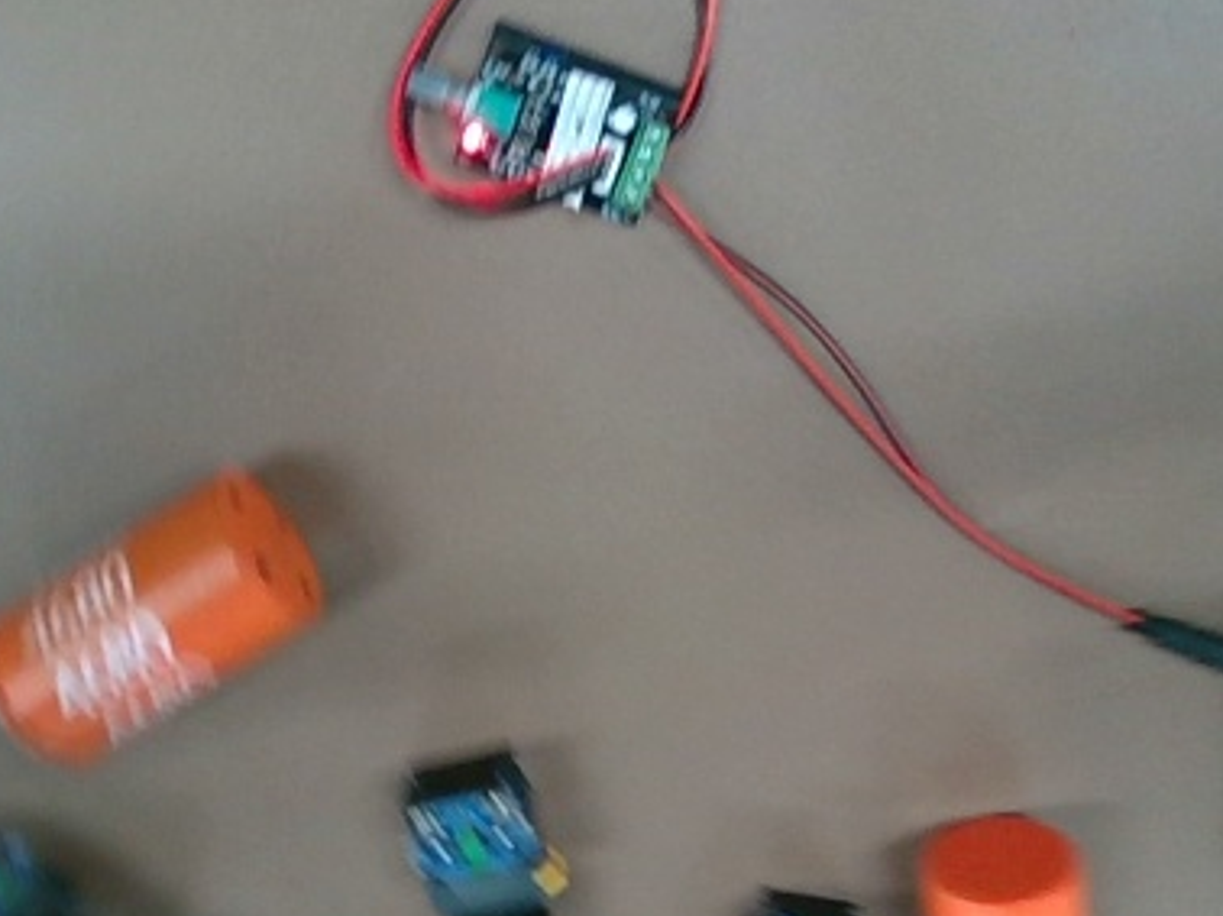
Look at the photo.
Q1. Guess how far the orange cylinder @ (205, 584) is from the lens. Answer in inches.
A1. 12.4 in

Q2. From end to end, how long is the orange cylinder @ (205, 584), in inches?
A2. 3.5 in

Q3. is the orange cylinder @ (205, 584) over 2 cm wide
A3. yes

